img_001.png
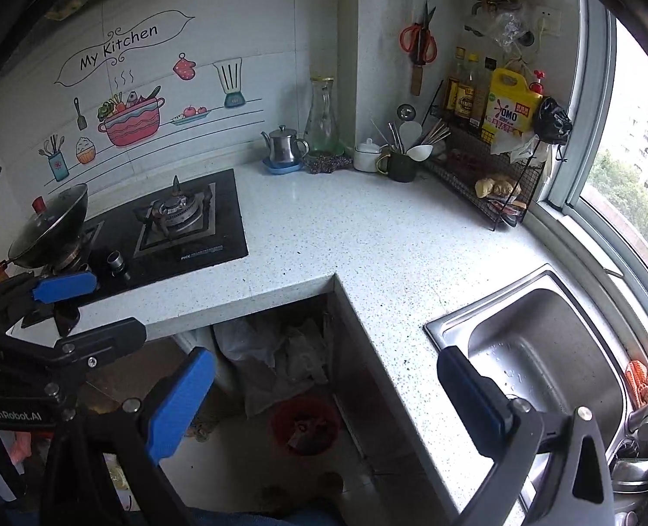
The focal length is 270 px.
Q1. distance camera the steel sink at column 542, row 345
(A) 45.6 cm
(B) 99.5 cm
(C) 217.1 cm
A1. A

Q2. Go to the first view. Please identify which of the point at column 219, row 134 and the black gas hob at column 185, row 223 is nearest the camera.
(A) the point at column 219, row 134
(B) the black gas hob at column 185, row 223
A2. B

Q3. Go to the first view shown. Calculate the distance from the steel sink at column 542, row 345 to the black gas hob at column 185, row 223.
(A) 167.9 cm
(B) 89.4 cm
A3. B

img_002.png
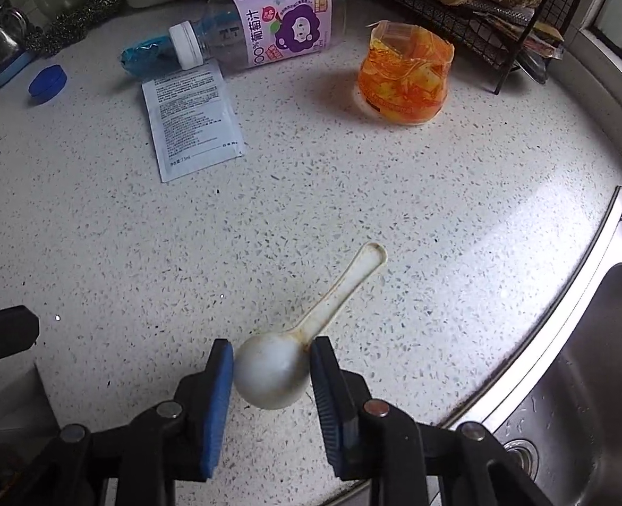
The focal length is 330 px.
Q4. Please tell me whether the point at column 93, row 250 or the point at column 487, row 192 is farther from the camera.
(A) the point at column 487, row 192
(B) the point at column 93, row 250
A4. A

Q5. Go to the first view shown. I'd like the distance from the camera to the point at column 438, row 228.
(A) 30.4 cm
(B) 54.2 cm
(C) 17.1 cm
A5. B

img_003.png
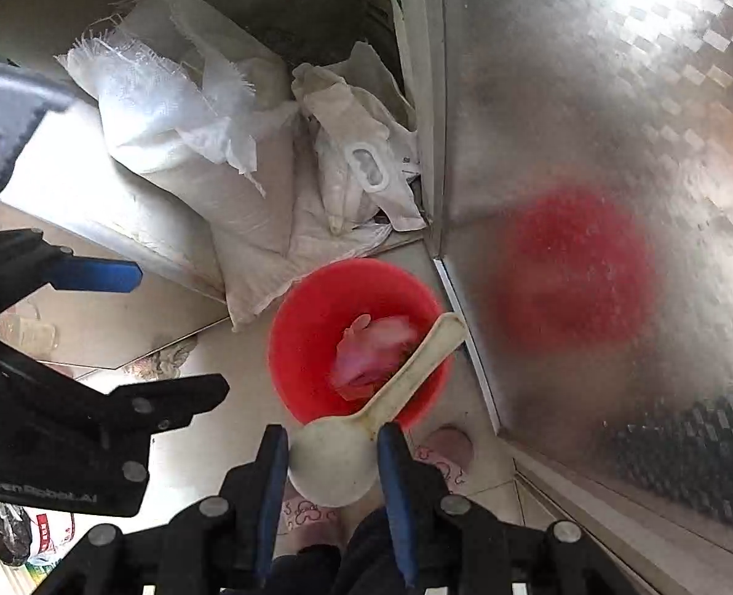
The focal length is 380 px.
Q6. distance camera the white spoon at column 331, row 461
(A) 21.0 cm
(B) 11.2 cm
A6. B

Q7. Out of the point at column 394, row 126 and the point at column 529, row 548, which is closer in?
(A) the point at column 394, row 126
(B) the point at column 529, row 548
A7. B

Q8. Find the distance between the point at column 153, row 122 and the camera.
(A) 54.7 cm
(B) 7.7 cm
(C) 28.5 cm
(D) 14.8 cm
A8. C

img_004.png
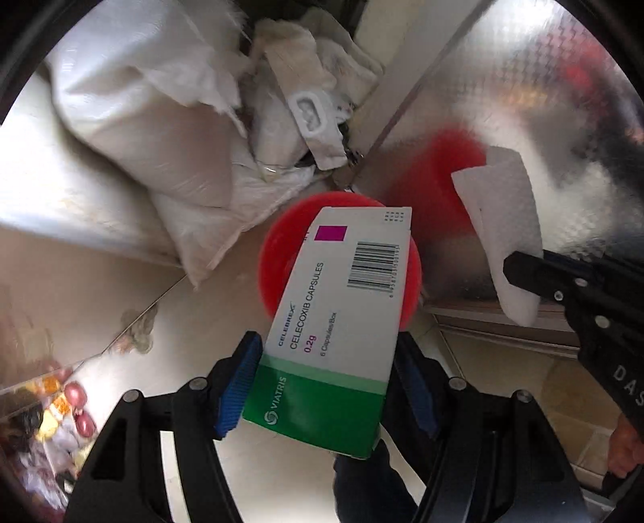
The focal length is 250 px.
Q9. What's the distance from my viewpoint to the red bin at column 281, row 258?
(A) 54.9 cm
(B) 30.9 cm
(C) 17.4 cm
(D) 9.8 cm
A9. B

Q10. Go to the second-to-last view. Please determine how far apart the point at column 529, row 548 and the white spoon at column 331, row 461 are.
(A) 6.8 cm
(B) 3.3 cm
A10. A

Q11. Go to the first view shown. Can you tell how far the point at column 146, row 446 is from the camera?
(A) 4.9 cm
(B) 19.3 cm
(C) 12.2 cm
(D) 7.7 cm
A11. A

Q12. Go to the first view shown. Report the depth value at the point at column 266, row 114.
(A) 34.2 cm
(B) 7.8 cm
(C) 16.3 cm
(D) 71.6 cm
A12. D

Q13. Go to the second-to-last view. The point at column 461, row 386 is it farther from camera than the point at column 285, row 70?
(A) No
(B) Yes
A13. B

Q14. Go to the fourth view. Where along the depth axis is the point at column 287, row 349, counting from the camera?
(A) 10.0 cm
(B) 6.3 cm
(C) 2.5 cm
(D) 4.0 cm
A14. A

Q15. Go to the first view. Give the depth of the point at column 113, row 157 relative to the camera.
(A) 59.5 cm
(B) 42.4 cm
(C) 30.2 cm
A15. A

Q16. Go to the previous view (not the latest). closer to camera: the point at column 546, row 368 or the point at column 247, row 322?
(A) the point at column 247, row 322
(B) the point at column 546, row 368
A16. B

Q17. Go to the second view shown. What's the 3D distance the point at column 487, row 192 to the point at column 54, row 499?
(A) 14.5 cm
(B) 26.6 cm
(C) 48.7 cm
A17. B

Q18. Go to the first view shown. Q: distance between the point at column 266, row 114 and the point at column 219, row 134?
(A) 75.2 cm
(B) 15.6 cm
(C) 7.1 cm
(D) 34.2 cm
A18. B

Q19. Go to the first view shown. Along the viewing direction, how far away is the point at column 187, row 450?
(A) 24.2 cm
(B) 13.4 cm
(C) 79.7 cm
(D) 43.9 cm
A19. C

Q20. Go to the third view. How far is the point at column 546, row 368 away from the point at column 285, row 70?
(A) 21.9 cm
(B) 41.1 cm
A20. B

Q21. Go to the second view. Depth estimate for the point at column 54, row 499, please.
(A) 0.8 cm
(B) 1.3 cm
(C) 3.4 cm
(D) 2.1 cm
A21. C

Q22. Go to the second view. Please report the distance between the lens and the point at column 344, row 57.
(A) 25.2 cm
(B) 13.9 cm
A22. A

